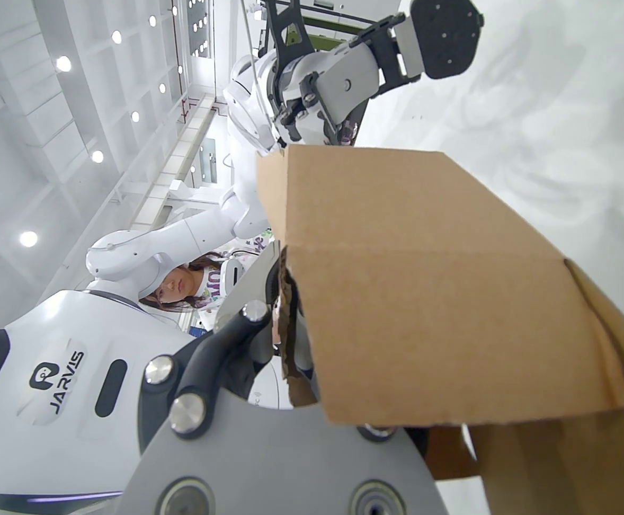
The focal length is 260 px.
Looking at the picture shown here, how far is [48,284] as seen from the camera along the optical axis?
11.742 feet

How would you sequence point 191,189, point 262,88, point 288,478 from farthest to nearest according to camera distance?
1. point 191,189
2. point 262,88
3. point 288,478

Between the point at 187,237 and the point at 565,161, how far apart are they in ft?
1.770

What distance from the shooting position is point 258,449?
0.054 metres

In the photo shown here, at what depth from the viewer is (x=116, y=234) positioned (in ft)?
1.524

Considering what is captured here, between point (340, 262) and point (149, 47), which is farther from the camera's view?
point (149, 47)

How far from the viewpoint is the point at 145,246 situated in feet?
1.515

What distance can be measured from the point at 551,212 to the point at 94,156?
5.759 m

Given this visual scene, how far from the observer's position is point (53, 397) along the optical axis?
265 millimetres

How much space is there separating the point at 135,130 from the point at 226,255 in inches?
217.03

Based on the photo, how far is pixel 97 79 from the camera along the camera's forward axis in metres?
3.551

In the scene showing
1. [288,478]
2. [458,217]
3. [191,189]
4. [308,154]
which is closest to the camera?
[288,478]

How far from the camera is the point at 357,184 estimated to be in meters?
0.094

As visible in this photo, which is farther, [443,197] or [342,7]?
[342,7]

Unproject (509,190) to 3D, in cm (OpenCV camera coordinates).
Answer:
(17.7, -6.0, 22.2)

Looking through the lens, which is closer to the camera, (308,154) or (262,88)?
(308,154)

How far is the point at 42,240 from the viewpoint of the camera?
3.451 m

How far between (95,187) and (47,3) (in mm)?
2788

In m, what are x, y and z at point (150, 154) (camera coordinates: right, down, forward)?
(-3.490, -2.215, 5.018)

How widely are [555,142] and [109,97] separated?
5.931 m

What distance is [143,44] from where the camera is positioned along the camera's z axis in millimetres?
4209

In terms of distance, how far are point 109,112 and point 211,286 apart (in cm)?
515.2

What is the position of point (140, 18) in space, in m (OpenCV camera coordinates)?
(-3.250, -4.531, 3.946)
